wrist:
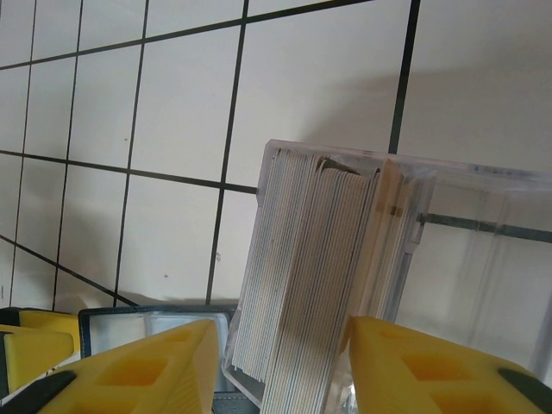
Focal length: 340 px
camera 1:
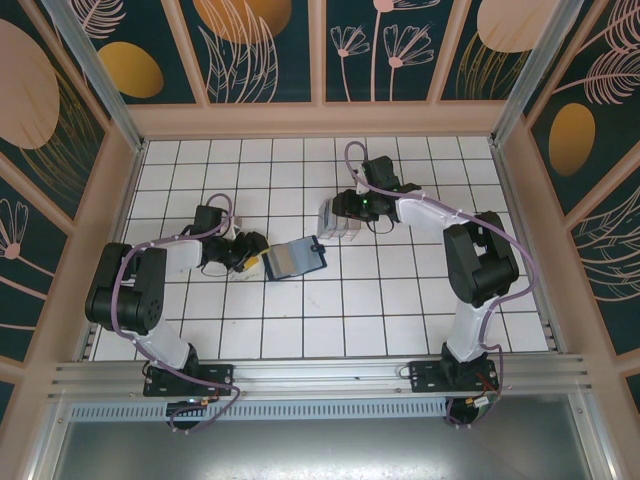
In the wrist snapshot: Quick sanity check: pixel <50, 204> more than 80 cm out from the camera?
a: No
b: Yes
a
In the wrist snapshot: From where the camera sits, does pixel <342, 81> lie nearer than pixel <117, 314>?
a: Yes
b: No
a
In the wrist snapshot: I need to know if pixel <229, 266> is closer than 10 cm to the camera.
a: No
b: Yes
a
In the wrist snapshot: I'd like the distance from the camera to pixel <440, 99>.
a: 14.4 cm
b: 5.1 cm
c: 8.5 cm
a
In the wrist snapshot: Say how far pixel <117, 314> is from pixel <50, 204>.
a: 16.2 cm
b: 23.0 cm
a
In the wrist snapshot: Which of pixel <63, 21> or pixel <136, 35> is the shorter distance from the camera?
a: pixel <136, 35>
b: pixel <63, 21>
a
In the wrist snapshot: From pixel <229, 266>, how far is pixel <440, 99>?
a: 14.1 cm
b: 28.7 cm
a
